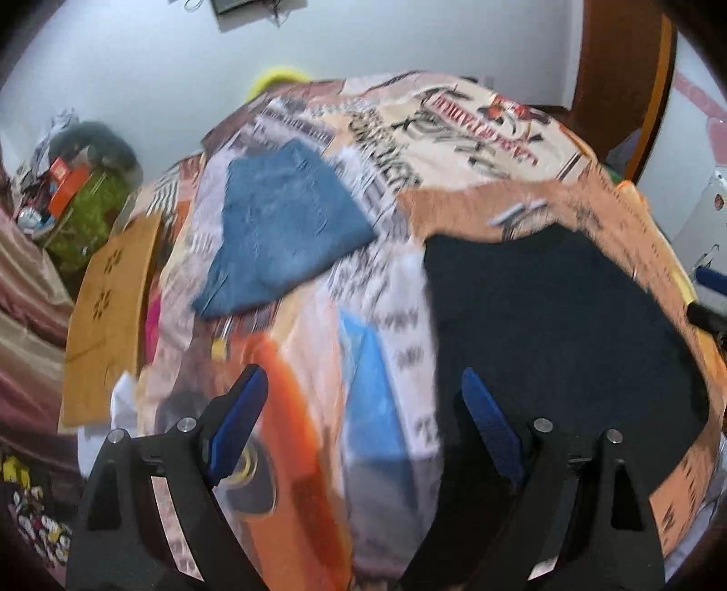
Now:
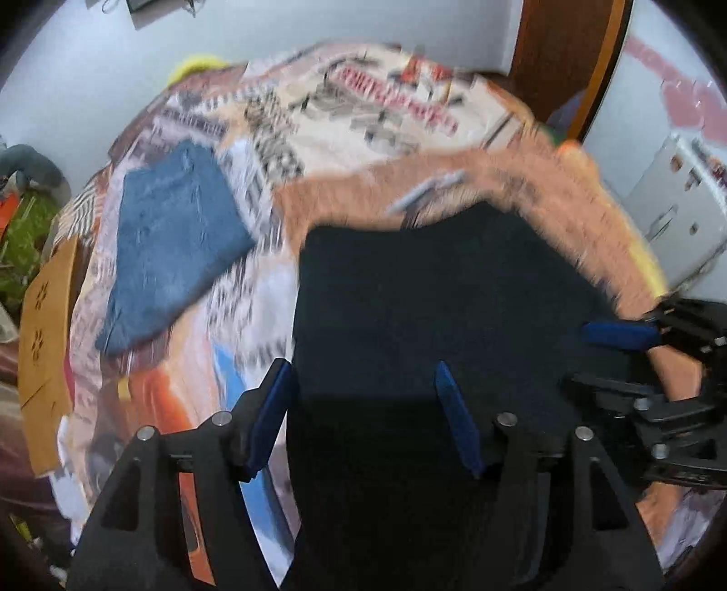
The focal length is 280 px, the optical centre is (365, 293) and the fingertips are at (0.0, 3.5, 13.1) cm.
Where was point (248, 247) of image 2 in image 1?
[369, 238]
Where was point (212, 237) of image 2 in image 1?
[335, 223]
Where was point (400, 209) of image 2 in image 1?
[500, 222]
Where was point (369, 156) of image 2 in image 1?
[473, 176]
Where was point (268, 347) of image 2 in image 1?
[404, 314]
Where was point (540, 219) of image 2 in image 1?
[603, 241]
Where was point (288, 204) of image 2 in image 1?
[412, 206]
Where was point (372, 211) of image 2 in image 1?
[479, 221]
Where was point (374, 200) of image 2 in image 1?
[479, 212]
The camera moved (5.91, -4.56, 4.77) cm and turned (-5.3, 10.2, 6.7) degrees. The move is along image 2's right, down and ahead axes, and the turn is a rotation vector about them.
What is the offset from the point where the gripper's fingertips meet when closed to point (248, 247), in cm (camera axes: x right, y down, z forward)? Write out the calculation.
Match in image 1: (369, 238)
Lens distortion: too large to triangulate
Depth by eye ≈ 25.6 cm
Right of the camera ≈ -11.5 cm
Down from the camera ≈ -4.5 cm
From the fingertips = (right, down, depth) − fingertips = (-11.5, -4.5, 25.6) − (0.0, 3.5, 13.1) = (-11.5, -8.0, 12.5) cm
Between the fingers? no
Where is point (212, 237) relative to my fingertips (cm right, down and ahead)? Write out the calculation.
Match in image 1: (335, 223)
Lens distortion: too large to triangulate
Depth by eye ≈ 26.2 cm
Right of the camera ≈ -16.2 cm
Down from the camera ≈ -5.9 cm
From the fingertips = (right, down, depth) − fingertips = (-16.2, -5.9, 26.2) − (0.0, 3.5, 13.1) = (-16.2, -9.4, 13.1) cm
Between the fingers? no
